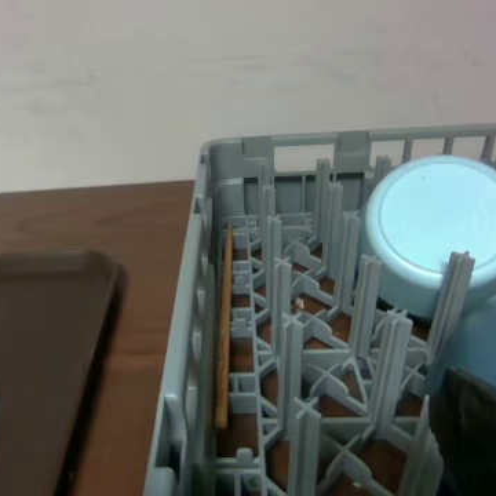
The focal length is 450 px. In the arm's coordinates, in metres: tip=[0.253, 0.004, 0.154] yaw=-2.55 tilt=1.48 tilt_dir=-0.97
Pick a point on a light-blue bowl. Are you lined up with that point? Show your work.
Light-blue bowl: pixel (447, 226)
Spot straight below the gripper: below the picture
Offset right in the picture: about 0.149 m
Offset up in the picture: about 0.194 m
Picture right, in the arm's axes = (cos(yaw), sin(yaw)) = (cos(-2.55), sin(-2.55)) = (-0.830, -0.558)
Picture up, in the arm's axes = (-sin(yaw), cos(yaw)) = (0.558, -0.830)
Move = offset right * picture right + offset up * picture up = 0.149 * (-0.830, -0.558) + 0.194 * (0.558, -0.830) = (-0.015, -0.244) m
New position = tip + move = (0.253, 0.004) + (-0.015, -0.244) = (0.238, -0.240) m
Length of the move = sqrt((-0.015)^2 + (-0.244)^2) = 0.244 m
Lined up (within 0.02 m)? 0.244 >= 0.02, so no
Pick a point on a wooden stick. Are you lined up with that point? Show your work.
Wooden stick: pixel (225, 329)
Spot straight below the gripper: below the picture
Offset right in the picture: about 0.000 m
Offset up in the picture: about 0.186 m
Picture right, in the arm's axes = (cos(yaw), sin(yaw)) = (cos(-2.55), sin(-2.55)) = (-0.830, -0.558)
Picture up, in the arm's axes = (-sin(yaw), cos(yaw)) = (0.558, -0.830)
Move = offset right * picture right + offset up * picture up = 0.000 * (-0.830, -0.558) + 0.186 * (0.558, -0.830) = (0.104, -0.154) m
New position = tip + move = (0.253, 0.004) + (0.104, -0.154) = (0.357, -0.150) m
Length of the move = sqrt(0.104^2 + (-0.154)^2) = 0.186 m
Lined up (within 0.02 m)? 0.186 >= 0.02, so no
